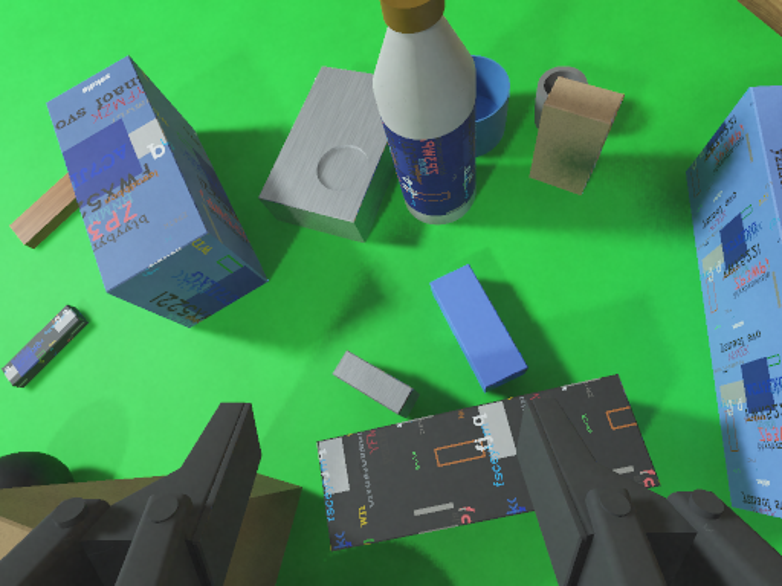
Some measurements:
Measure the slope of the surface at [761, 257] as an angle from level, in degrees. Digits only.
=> 90
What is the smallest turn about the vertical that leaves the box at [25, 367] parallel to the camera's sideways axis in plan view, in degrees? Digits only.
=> 48
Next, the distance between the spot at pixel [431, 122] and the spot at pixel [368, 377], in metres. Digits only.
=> 0.160
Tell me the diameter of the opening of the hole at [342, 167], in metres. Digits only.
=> 0.042
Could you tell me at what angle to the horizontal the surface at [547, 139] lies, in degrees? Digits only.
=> 90
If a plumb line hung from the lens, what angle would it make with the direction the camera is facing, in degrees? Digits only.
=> 21
